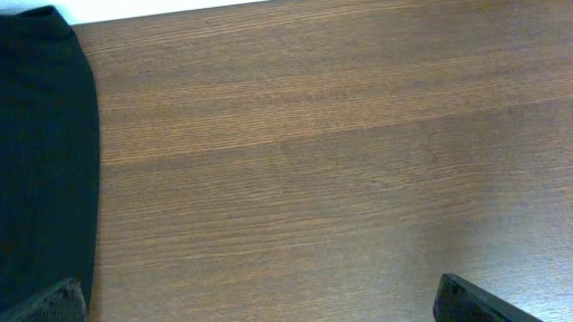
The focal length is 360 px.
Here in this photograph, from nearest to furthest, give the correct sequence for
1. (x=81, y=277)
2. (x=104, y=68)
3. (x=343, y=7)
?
1. (x=81, y=277)
2. (x=104, y=68)
3. (x=343, y=7)

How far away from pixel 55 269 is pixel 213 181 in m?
0.165

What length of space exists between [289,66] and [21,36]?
26.1cm

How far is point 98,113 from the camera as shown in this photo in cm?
35.1

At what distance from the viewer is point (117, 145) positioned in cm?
34.9

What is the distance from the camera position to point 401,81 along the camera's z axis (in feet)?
1.271

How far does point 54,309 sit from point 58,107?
323mm

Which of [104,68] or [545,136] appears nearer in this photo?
[104,68]

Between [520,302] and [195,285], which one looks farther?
[520,302]

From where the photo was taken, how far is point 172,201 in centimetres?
34.7

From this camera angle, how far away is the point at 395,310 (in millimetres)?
355

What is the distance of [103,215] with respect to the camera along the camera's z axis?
338 mm

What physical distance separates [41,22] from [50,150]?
0.122 m

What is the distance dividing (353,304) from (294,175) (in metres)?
0.138

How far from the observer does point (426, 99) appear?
38.7 centimetres

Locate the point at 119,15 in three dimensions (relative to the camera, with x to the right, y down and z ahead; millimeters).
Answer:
(-171, -150, 362)

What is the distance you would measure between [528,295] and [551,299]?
23mm

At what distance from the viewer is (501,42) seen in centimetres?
40.5

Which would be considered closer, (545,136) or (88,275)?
(88,275)

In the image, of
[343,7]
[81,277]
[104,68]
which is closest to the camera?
[81,277]

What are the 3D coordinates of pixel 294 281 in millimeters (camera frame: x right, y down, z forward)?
(7, 116, 349)

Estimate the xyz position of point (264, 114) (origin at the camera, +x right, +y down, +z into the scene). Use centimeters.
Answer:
(-2.3, -4.7, 36.8)

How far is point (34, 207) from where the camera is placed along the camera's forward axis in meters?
0.321
